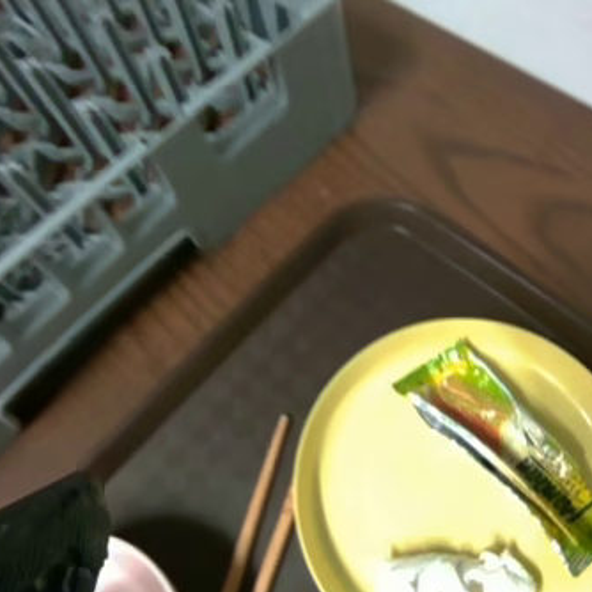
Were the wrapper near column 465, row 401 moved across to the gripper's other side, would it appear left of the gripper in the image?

yes

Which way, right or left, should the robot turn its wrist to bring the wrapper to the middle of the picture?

right

